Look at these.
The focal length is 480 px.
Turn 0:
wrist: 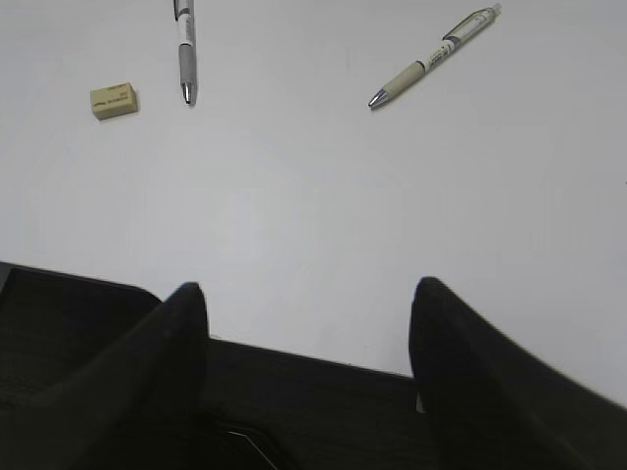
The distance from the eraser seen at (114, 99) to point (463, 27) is 28.4 centimeters.
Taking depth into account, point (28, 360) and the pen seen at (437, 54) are 103.3 centimeters apart.
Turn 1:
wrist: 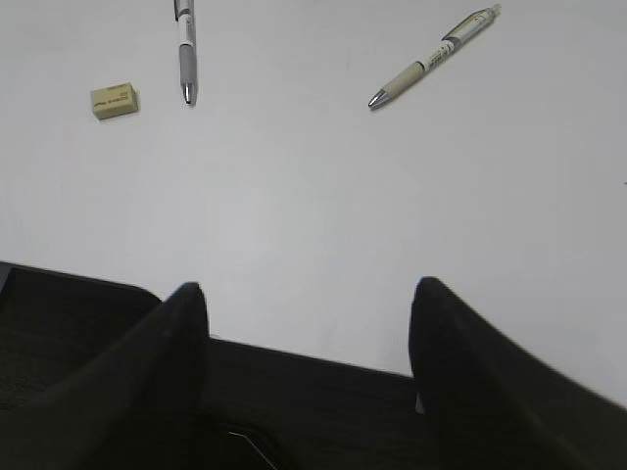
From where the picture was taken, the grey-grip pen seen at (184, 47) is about 39.8 centimeters away.
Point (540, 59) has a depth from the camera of 38.8 centimeters.
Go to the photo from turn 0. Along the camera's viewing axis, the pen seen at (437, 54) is 38.4 centimeters out.
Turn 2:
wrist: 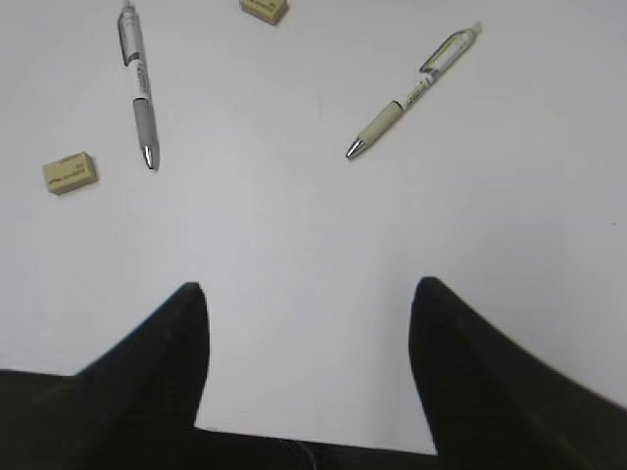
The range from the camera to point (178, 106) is 36.9 centimeters.
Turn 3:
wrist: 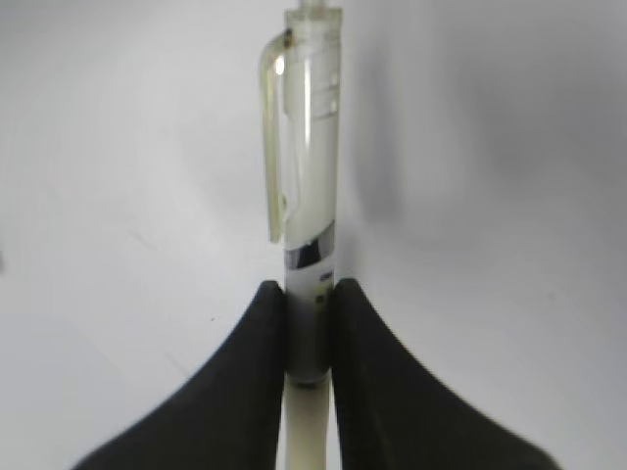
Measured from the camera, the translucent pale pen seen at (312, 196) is 10.2 centimeters away.
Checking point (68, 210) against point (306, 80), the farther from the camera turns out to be point (68, 210).
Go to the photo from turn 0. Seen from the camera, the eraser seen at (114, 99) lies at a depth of 37.8 centimeters.
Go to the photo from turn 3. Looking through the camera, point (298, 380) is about 11.8 centimeters away.
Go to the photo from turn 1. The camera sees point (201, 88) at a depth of 39.3 centimeters.
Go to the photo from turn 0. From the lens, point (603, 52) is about 38.6 centimeters away.
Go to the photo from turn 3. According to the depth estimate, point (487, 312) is 16.6 centimeters from the camera.
